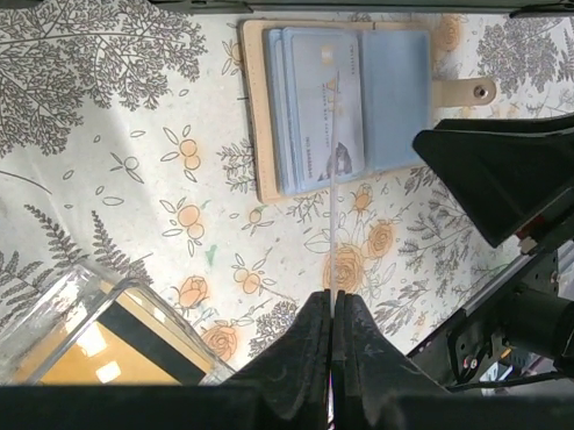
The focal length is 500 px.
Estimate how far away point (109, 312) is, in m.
0.251
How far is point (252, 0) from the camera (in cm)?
19.5
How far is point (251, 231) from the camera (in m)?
0.304
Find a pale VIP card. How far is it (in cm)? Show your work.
Pixel: (324, 52)
Edges: (322, 34), (334, 169)
Size in the image = √((334 - 322)² + (169 - 34)²) = 136 px
Physical size ≈ 8.6 cm
Depth = focal length × physical size / size in the image = 500 × 8.6 / 136 = 31.6 cm
